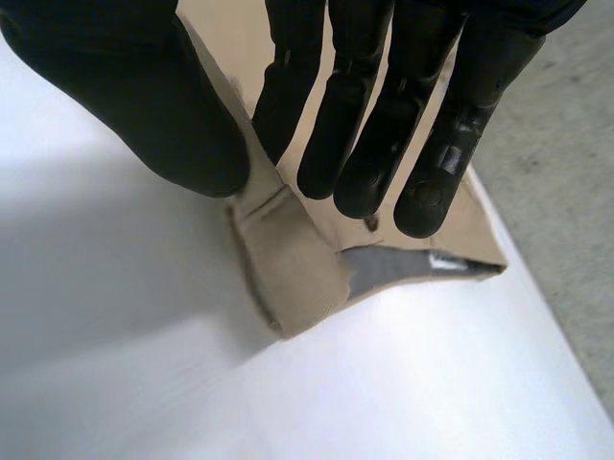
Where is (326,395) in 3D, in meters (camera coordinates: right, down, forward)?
(0.011, 0.083, 0.186)

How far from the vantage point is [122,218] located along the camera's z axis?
150 millimetres

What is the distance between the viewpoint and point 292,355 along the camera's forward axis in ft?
0.60

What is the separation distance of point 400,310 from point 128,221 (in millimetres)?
190

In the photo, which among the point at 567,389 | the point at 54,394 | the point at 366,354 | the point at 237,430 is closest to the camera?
the point at 54,394

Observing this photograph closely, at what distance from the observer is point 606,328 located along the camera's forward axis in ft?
1.72

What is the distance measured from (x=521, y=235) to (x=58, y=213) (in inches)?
23.84

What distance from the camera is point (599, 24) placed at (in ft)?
1.57

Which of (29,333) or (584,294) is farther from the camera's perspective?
(584,294)

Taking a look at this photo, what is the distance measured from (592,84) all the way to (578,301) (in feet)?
0.98

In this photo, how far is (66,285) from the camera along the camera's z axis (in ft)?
0.42

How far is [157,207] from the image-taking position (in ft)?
0.53

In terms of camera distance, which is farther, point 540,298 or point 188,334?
point 540,298

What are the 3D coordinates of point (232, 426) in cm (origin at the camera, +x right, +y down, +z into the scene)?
(-2.8, 7.8, 14.7)

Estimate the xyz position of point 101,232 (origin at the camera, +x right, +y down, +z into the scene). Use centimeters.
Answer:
(-7.7, 0.2, 14.3)

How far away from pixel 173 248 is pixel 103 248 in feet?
0.09

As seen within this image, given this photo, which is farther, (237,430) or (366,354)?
(366,354)

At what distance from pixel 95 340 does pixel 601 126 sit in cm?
61.5

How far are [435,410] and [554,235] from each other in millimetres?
424

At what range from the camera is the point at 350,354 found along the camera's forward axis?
210mm

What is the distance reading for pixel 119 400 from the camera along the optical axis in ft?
0.41

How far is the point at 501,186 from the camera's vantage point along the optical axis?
579mm

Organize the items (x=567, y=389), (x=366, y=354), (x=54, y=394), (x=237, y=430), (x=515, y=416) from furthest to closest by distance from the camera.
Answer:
(x=567, y=389), (x=515, y=416), (x=366, y=354), (x=237, y=430), (x=54, y=394)
